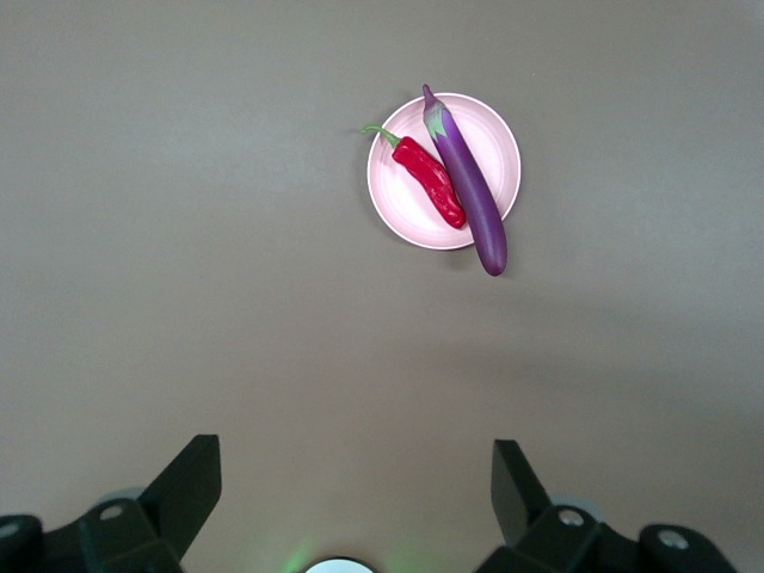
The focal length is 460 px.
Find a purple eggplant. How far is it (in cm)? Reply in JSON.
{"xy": [473, 191], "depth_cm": 56.4}
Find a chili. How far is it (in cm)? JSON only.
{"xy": [410, 154], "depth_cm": 58.5}
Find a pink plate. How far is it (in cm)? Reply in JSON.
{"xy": [401, 202], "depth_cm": 62.6}
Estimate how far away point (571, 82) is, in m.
0.602
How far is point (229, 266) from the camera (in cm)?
65.6
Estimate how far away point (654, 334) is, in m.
0.648
